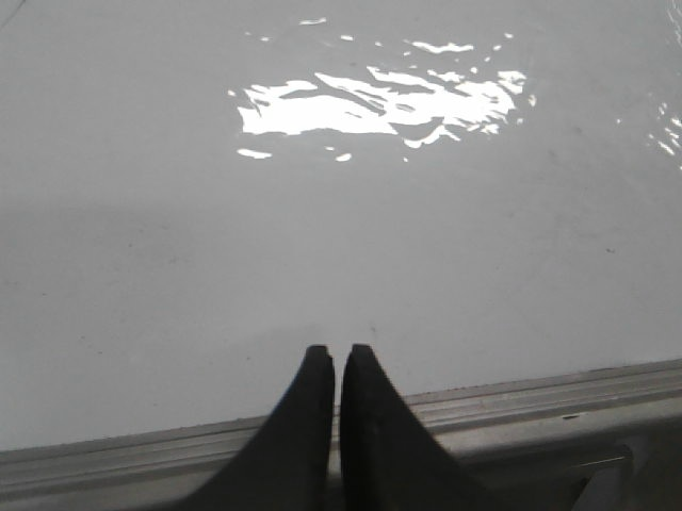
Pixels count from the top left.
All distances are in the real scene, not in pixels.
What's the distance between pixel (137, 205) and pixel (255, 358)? 5.6 cm
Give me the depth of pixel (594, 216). 19.1 cm
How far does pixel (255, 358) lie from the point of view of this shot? 15.3 cm
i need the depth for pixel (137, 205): 15.5 cm
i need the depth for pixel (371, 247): 17.1 cm
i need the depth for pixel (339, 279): 16.5 cm
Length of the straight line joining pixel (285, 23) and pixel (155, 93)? 5.1 cm
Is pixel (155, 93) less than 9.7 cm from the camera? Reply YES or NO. NO
